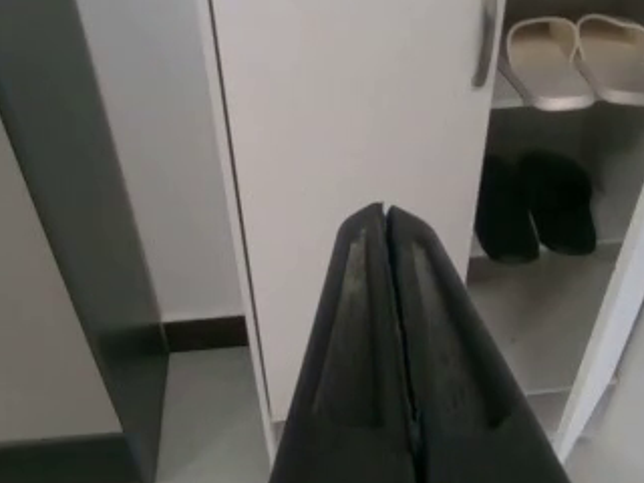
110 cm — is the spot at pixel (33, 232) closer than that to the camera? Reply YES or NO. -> YES
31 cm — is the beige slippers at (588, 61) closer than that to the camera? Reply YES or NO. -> NO
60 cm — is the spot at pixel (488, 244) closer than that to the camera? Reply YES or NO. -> NO
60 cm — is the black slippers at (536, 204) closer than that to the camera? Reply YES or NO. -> NO
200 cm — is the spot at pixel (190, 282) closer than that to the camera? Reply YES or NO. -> YES
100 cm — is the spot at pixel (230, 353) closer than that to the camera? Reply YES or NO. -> NO
